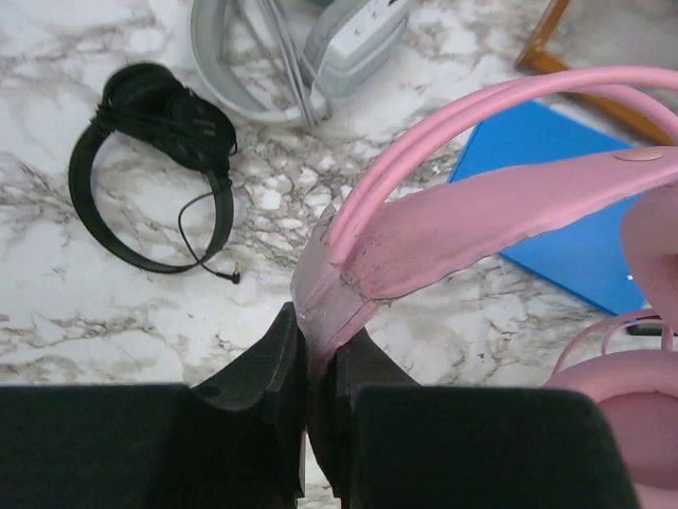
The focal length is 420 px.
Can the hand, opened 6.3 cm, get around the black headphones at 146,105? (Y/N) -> N
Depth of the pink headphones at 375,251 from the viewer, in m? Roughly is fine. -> 0.12 m
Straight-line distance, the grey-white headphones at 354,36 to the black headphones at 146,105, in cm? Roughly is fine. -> 19 cm
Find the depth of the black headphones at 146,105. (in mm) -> 357 mm
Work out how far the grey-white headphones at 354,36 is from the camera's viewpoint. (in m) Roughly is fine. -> 0.33 m
